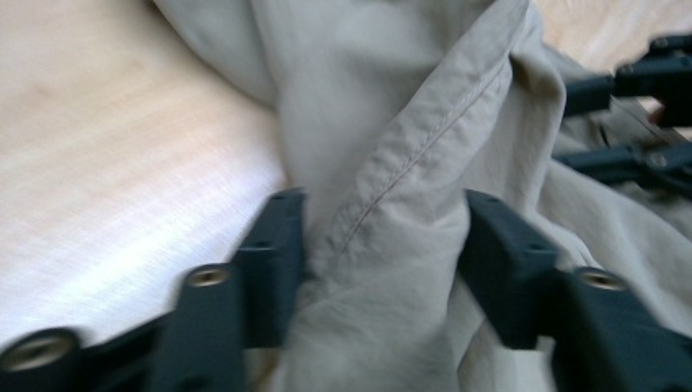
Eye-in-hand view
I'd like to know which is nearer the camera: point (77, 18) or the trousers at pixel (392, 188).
the trousers at pixel (392, 188)

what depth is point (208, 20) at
Its depth is about 17.7 cm.

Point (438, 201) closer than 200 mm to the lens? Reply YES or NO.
YES

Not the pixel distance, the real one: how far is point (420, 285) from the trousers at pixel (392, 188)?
I get 2.5 cm.

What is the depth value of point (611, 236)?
Close to 17.3 cm.

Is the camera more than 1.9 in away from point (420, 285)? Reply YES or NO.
YES

